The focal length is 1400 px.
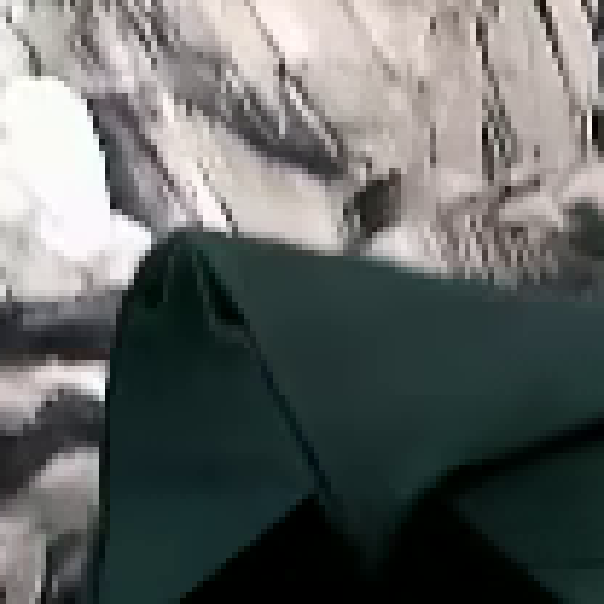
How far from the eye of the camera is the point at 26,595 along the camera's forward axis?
0.292 meters

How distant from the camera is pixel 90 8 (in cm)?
27.6

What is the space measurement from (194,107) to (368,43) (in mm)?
43

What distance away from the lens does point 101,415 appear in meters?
0.289

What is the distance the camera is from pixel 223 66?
0.290m

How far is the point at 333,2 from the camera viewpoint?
29.8 cm

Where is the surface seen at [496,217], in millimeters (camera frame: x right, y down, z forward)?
(45, -20, 323)

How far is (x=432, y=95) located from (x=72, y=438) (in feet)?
0.358

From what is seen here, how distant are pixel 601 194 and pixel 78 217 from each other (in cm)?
12.9

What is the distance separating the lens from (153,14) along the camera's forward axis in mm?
282

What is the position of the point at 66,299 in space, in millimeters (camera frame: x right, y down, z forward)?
(-47, -1, 284)

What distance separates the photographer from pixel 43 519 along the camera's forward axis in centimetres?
29.0

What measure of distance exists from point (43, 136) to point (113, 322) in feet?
0.133

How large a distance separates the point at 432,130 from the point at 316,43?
3.5cm

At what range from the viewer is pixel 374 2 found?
0.302 metres

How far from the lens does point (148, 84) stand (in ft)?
0.931

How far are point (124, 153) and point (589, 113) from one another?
0.378 ft

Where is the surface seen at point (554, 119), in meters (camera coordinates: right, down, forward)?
(0.059, -0.043, 0.326)
